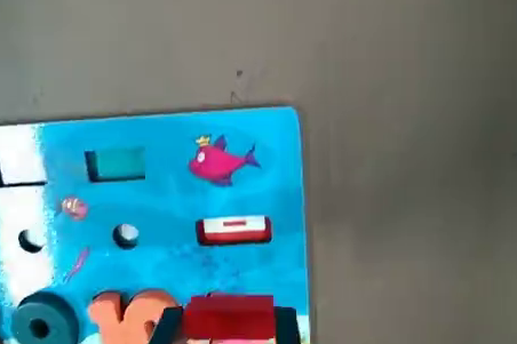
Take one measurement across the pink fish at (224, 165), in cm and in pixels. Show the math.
Physical size ≈ 1.8 cm
Endpoints: (214, 141), (231, 179)
Apparent size = √((231 - 214)² + (179 - 141)²) = 42 px
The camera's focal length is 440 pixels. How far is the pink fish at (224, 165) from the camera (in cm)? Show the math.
Depth = focal length × physical size / apparent size = 440 × 1.8 / 42 = 18.9 cm
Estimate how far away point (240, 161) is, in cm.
19.0
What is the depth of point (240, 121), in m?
0.185
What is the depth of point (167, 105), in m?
0.189
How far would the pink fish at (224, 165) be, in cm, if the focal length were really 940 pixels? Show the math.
Depth = focal length × physical size / apparent size = 940 × 1.8 / 42 = 40.3 cm
